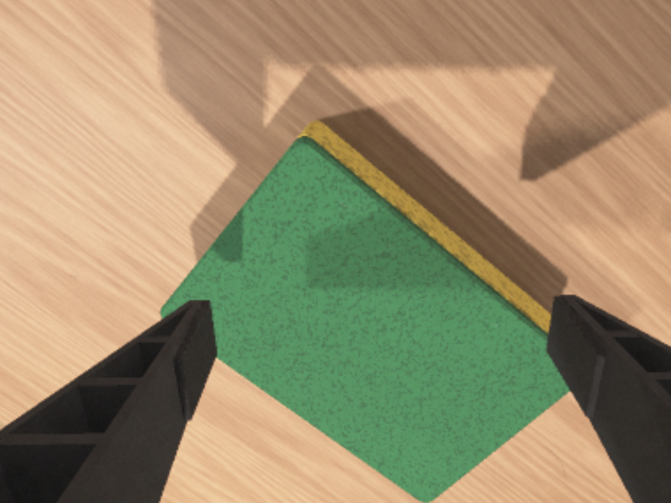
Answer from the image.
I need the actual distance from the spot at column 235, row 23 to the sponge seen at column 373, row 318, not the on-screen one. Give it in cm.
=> 9.8cm
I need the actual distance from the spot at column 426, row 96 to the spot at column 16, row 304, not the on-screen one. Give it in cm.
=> 17.0cm
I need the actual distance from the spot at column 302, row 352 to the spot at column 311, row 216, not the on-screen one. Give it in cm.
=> 4.3cm
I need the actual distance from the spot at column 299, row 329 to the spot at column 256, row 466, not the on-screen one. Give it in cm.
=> 9.9cm
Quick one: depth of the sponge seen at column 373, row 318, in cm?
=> 15.0cm
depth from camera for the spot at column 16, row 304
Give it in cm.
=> 19.9cm
